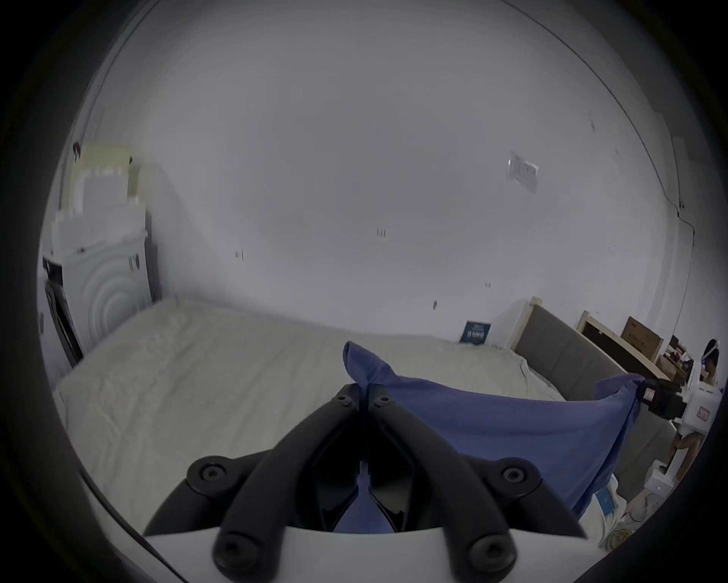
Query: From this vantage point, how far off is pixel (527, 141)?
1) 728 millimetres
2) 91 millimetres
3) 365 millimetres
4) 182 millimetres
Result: 1
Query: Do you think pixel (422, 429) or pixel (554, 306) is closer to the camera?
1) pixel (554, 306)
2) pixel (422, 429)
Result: 2
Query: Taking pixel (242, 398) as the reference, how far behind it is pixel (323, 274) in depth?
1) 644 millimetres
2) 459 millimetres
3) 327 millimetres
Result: 2
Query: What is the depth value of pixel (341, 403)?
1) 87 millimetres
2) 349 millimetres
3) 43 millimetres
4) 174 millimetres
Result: 1
